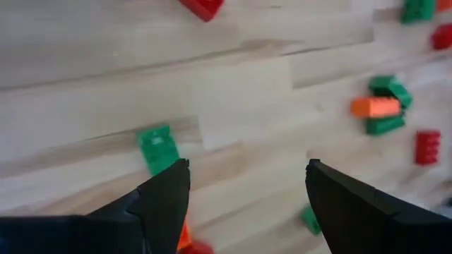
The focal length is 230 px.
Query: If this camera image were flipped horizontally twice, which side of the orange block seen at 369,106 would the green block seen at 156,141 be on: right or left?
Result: left
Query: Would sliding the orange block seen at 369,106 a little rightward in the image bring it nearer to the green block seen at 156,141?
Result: no
